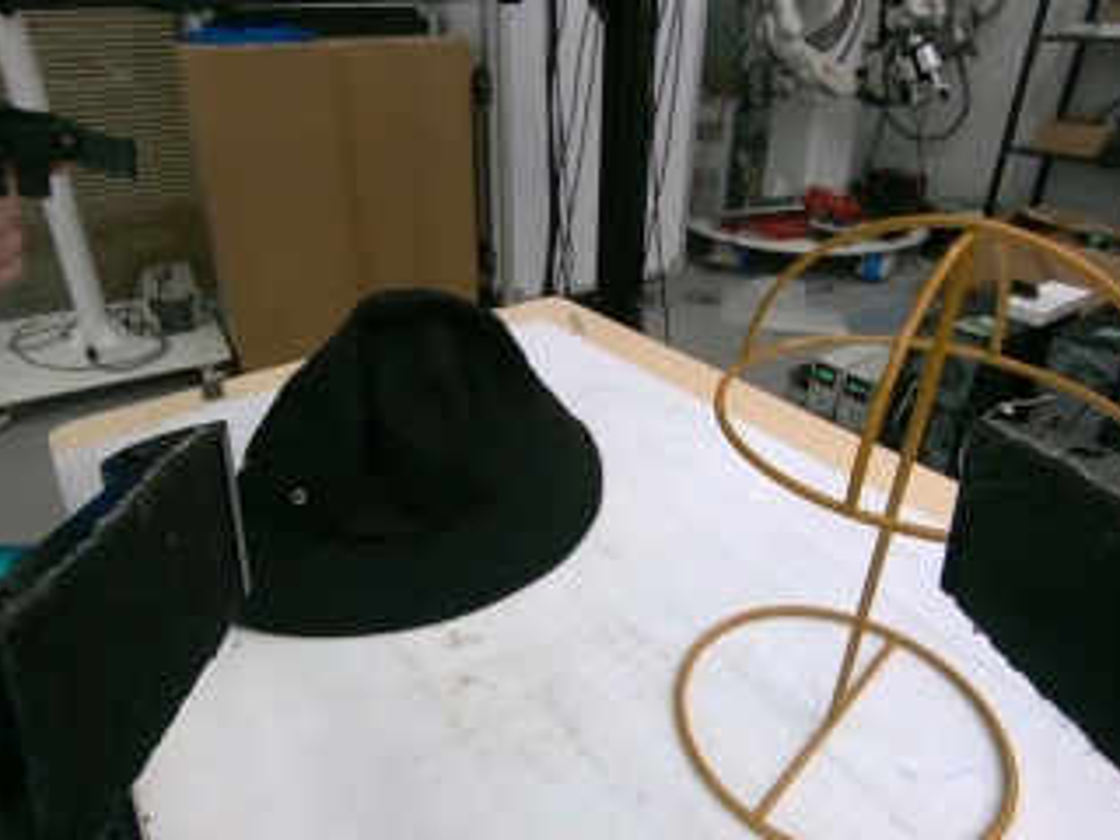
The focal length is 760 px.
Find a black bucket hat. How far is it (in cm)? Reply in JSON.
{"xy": [425, 467], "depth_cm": 48.3}
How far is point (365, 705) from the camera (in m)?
0.400
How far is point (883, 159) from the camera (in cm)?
367.1
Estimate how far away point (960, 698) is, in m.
0.392
